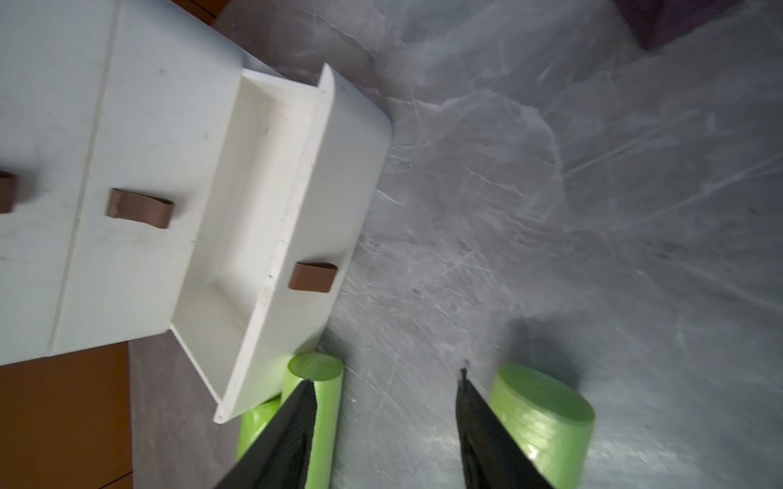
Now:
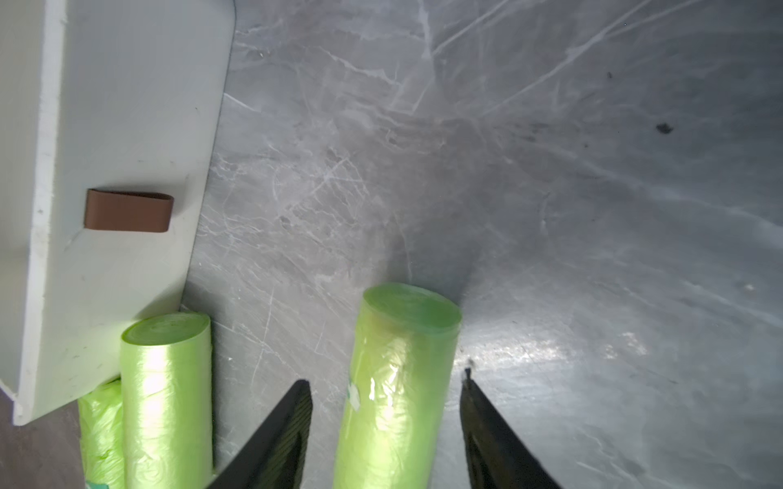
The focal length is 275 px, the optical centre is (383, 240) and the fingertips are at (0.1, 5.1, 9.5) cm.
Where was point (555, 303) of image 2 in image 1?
[697, 418]
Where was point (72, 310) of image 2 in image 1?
[267, 344]
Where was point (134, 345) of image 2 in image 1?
[296, 377]
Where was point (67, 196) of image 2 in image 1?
[286, 267]
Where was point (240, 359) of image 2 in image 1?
[362, 402]
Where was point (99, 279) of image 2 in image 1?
[285, 323]
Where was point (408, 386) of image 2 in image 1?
[547, 469]
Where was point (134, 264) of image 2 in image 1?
[302, 314]
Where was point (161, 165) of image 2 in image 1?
[332, 243]
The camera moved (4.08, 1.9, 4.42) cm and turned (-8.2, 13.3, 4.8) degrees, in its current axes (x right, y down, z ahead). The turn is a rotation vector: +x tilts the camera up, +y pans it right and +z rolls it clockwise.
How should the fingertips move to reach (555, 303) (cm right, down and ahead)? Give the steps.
Same point in image 1: (697, 418)
Lens distortion: small, but non-square pixels can throw off triangulation
Depth: about 13.4 cm
Right of the camera: about 8.4 cm
Down from the camera: about 2.9 cm
Offset = (right, down, depth) - fingertips = (8.4, 2.9, 13.4) - (0.1, 5.1, 9.5) = (8.3, -2.2, 3.9) cm
Between the fingers? no
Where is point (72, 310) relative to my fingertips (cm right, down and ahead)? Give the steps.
Same point in image 1: (267, 344)
Lens distortion: small
With the camera's turn undone = (267, 344) rotated by (8.2, -13.3, -4.8) degrees = (199, 324)
Parallax in x = 199 - 72 = 127 px
Pixels from centre = 199 - 383 = -184 px
Depth = (focal length * move right - pixels from centre * move ahead) / parallax = (275 * 4.08 - (-184) * 4.42) / 127 = (1122 - (-813.28)) / 127 = 1935.28 / 127 = 15.2 cm
Right of the camera: about -17.3 cm
Down from the camera: about 3.7 cm
Offset = (right, down, depth) - fingertips = (-17.3, 3.7, 15.2) - (0.1, 5.1, 9.5) = (-17.4, -1.4, 5.7) cm
Between the fingers? no
